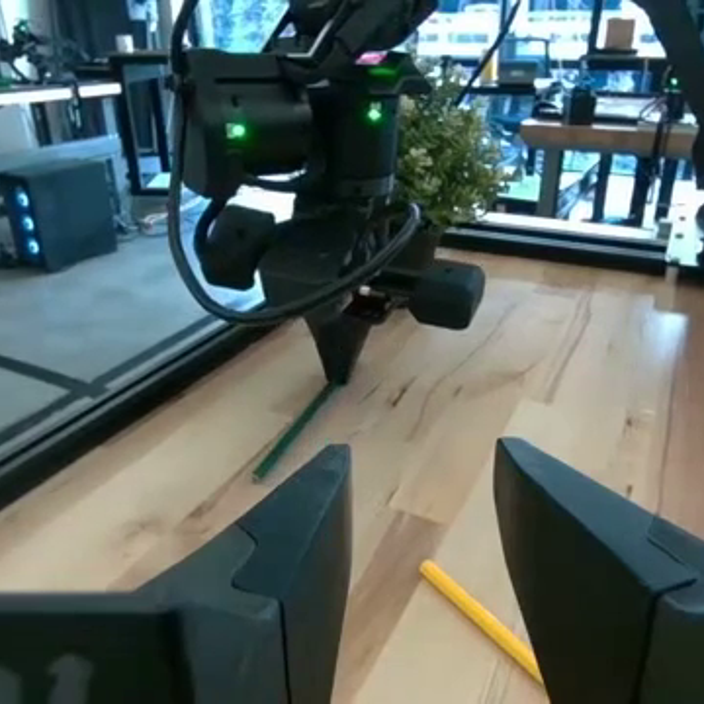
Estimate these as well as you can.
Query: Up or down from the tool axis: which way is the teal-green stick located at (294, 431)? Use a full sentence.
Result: In the end effector's frame, the vertical direction toward the teal-green stick located at (294, 431) is down.
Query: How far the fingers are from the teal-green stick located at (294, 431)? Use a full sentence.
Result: From the fingertips, the distance to the teal-green stick located at (294, 431) comes to 31.5 cm.
